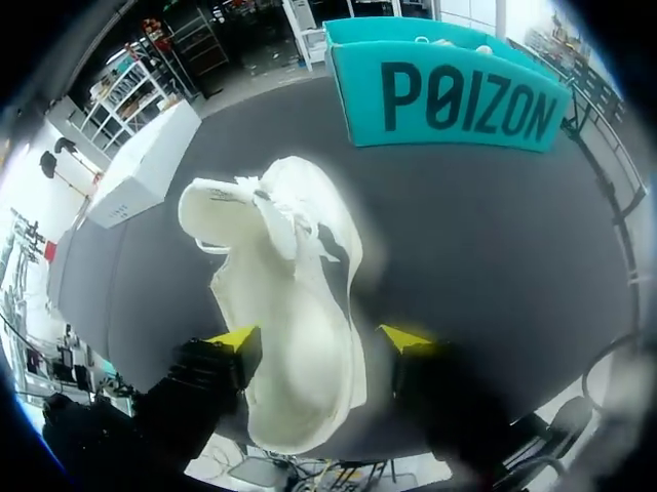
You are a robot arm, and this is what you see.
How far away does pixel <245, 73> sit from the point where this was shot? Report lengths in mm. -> 2572 millimeters
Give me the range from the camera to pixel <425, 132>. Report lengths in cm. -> 24.9 centimeters
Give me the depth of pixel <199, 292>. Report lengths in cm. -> 26.3 centimeters
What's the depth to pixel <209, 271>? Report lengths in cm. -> 27.1 centimeters
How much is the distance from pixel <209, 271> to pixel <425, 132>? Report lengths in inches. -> 14.1 inches
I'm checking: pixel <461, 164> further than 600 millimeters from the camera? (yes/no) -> no
